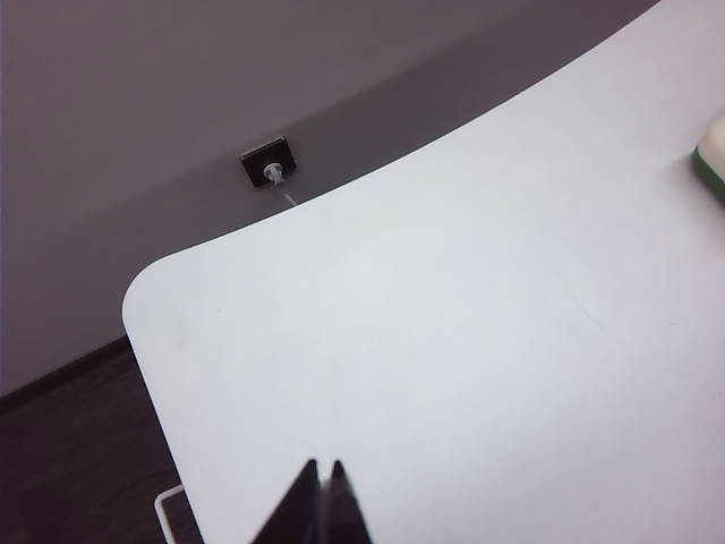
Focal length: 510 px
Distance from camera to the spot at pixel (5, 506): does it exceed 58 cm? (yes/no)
Yes.
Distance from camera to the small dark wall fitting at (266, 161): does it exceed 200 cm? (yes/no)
No.
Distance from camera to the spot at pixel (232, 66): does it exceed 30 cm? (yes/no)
Yes.
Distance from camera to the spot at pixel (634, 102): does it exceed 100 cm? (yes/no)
No.
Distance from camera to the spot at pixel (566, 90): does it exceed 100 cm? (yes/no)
No.
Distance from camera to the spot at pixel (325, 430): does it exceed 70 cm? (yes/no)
No.
